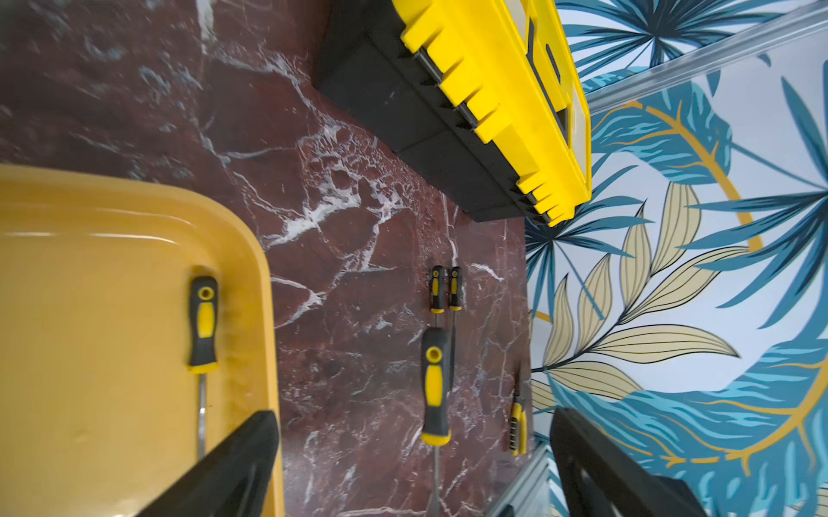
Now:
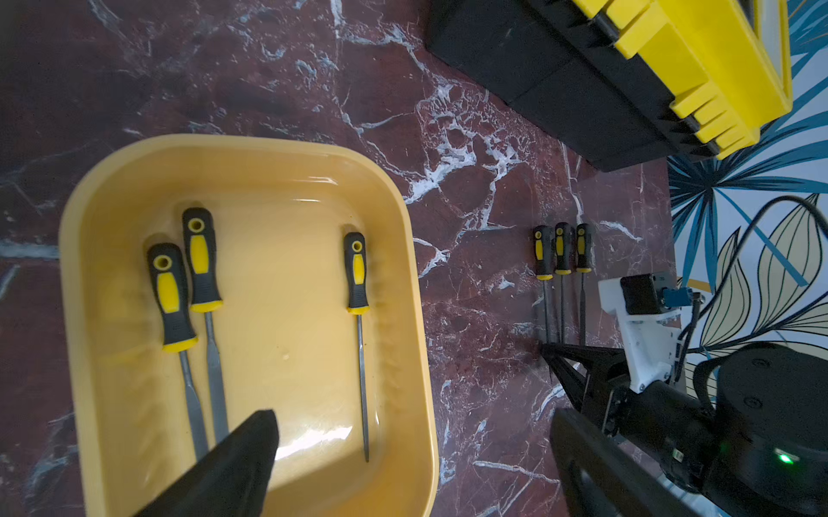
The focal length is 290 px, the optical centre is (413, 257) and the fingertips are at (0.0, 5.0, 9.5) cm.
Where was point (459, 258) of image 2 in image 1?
[335, 300]
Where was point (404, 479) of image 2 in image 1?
out of view
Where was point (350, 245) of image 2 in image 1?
[197, 292]
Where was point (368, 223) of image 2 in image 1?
[224, 266]
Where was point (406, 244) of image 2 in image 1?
[262, 292]
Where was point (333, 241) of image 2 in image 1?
[178, 286]
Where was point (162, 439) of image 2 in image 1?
out of view
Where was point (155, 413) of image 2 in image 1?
out of view
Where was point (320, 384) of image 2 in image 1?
[136, 465]
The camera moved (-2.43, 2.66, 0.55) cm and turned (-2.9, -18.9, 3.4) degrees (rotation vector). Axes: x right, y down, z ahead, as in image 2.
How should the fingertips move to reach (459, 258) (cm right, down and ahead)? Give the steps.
Same point in image 1: (335, 300)
Lens distortion: small, but non-square pixels can throw off triangulation
Depth by eye: about 29.9 cm
Right of the camera = (x - centre x) * depth / focal length = (459 - 413) * 29.9 / 290 = 4.7 cm
Down from the camera = (y - centre y) * depth / focal length = (258 - 257) * 29.9 / 290 = 0.1 cm
Offset = (right, down, depth) - fingertips = (4.7, 0.1, 29.9) - (0.0, 5.0, 9.5) = (4.7, -4.9, 20.4) cm
Would closing now pinch that exact spot? no
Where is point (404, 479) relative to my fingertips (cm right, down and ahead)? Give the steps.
Same point in image 1: out of view, so can't triangulate
Depth by eye: about 21.0 cm
Right of the camera: about -0.6 cm
Down from the camera: about 15.1 cm
Offset = (right, down, depth) - fingertips = (-0.6, 15.1, 21.0) - (0.0, 5.0, 9.5) = (-0.6, 10.1, 11.5) cm
Would closing now pinch that exact spot? no
